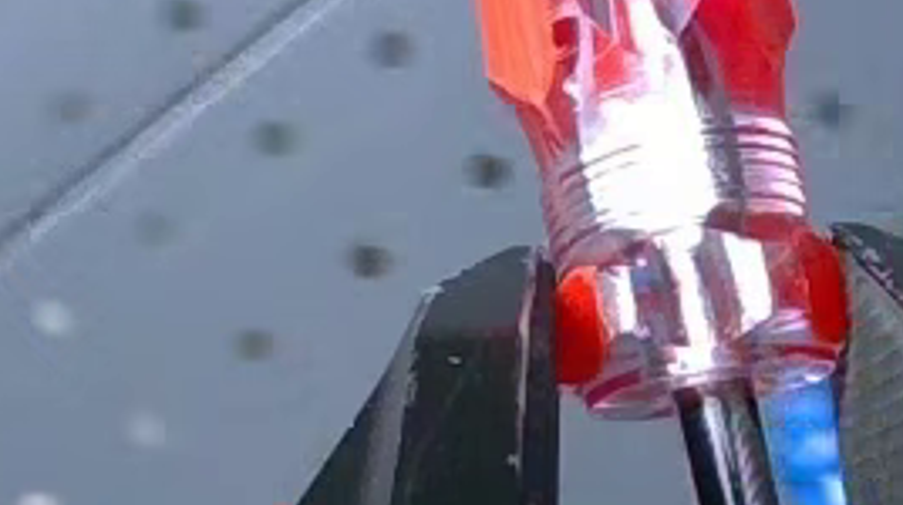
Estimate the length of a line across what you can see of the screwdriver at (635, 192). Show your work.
Physical size ≈ 2.0 cm
Endpoints: (545, 214), (797, 155)
Apparent size = √((797 − 545)² + (214 − 155)²) = 259 px
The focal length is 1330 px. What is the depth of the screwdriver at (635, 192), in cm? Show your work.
Depth = focal length × physical size / apparent size = 1330 × 2.0 / 259 = 10.3 cm
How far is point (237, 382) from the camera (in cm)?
24.9
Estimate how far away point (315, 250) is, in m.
0.24
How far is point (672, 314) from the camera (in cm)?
9.7
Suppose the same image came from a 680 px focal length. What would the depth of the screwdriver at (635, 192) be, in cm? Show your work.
Depth = focal length × physical size / apparent size = 680 × 2.0 / 259 = 5.3 cm
